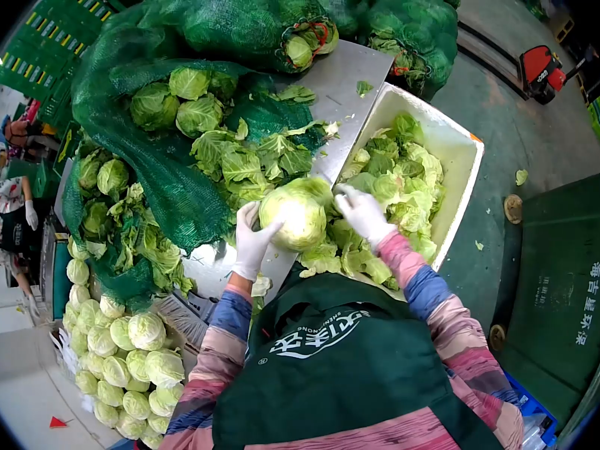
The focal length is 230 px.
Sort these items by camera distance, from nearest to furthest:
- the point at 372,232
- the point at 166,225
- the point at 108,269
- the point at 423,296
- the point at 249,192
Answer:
1. the point at 423,296
2. the point at 372,232
3. the point at 166,225
4. the point at 249,192
5. the point at 108,269

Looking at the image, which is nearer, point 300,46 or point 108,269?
point 300,46

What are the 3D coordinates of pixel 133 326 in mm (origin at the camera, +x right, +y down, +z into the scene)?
(-493, 298, 501)

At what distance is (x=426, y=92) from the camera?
834 mm

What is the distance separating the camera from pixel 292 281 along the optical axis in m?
0.59

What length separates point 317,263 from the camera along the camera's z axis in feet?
1.98

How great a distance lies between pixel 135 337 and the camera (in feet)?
1.60

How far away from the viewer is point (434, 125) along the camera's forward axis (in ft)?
2.29

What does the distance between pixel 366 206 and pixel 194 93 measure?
1.672 feet

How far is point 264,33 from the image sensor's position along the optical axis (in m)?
0.40

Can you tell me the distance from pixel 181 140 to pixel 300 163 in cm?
41.2

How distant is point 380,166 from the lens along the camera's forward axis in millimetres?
650

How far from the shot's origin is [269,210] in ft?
1.47

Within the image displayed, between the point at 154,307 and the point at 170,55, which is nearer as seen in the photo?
the point at 170,55

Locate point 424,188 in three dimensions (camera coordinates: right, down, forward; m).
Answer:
(0.425, -0.126, 0.700)

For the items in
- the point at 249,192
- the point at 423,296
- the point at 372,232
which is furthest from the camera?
the point at 249,192

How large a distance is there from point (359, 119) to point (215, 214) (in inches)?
17.72

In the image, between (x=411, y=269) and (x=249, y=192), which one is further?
(x=249, y=192)

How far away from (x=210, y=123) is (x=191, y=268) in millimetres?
406

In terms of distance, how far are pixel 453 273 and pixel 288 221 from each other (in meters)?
1.34

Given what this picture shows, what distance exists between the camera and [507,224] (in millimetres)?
1142

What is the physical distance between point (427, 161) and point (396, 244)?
0.58 metres

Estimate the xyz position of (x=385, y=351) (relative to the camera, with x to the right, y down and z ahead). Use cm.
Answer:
(8.7, 12.6, 19.4)
